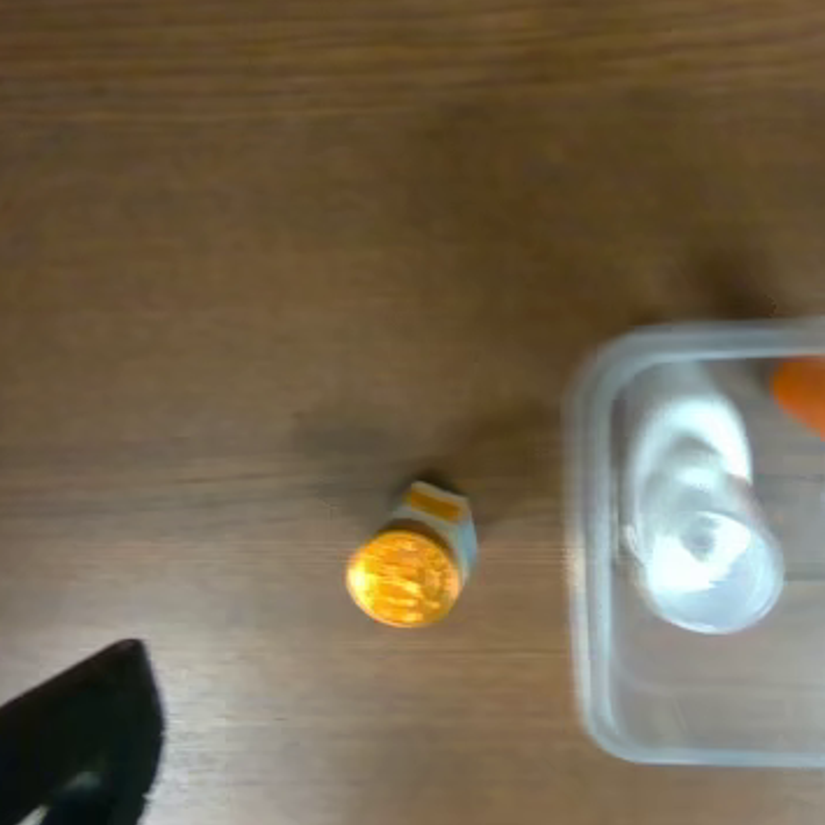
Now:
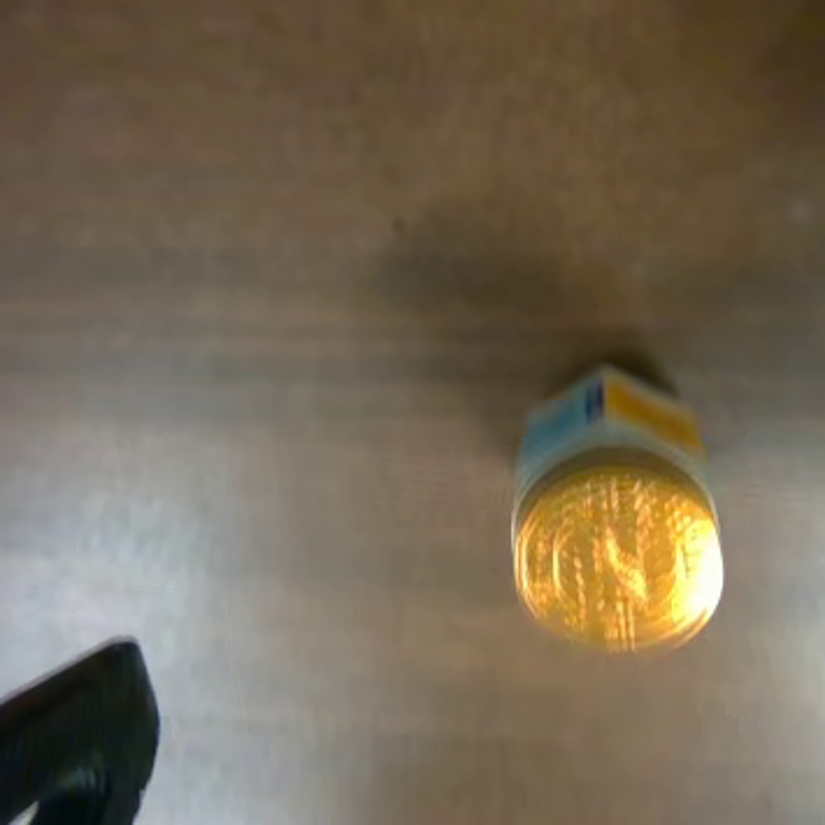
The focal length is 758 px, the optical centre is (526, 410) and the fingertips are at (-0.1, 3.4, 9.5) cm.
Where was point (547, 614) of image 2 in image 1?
[371, 610]
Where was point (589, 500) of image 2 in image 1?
[383, 548]
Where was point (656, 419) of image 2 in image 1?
[434, 505]
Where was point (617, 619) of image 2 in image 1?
[407, 609]
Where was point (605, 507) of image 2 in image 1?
[392, 551]
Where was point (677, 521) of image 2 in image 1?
[429, 555]
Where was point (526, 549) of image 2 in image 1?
[357, 577]
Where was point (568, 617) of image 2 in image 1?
[381, 610]
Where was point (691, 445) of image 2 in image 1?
[453, 517]
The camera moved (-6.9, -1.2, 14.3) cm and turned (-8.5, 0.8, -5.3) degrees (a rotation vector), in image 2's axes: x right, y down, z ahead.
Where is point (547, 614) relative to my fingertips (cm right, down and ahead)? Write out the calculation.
Match in image 1: (371, 610)
Lens distortion: small
Without the rotation = (371, 610) rotated by (8.5, -0.8, 5.3) degrees = (352, 479)
Shift in x = 352 - 547 = -195 px
Pixels from centre = 352 - 526 = -174 px
Depth = (focal length × move right - pixels from centre × move ahead) / shift = (758 × (-6.9) - (-174) × 14.3) / (-195) = (-5230.2 - (-2488.2)) / (-195) = -2742 / (-195) = 14.1 cm
Right of the camera = (x - centre x) × depth / focal length = (547 - 526) × 14.1 / 758 = 0.4 cm
Down from the camera = (y - centre y) × depth / focal length = (614 - 410) × 14.1 / 758 = 3.8 cm
Offset = (right, down, depth) - fingertips = (0.4, 3.8, 14.1) - (-0.1, 3.4, 9.5) = (0.5, 0.4, 4.6) cm
Would closing now pinch that exact spot? no
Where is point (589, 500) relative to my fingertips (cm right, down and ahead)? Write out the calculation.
Match in image 1: (383, 548)
Lens distortion: small
Without the rotation = (383, 548) rotated by (8.5, -0.8, 5.3) degrees = (367, 420)
Shift in x = 367 - 589 = -222 px
Pixels from centre = 367 - 526 = -159 px
Depth = (focal length × move right - pixels from centre × move ahead) / shift = (758 × (-6.9) - (-159) × 14.3) / (-222) = (-5230.2 - (-2273.7)) / (-222) = -2956.5 / (-222) = 13.3 cm
Right of the camera = (x - centre x) × depth / focal length = (589 - 526) × 13.3 / 758 = 1.1 cm
Down from the camera = (y - centre y) × depth / focal length = (500 - 410) × 13.3 / 758 = 1.6 cm
Offset = (right, down, depth) - fingertips = (1.1, 1.6, 13.3) - (-0.1, 3.4, 9.5) = (1.2, -1.8, 3.8) cm
Would closing now pinch that exact spot? no
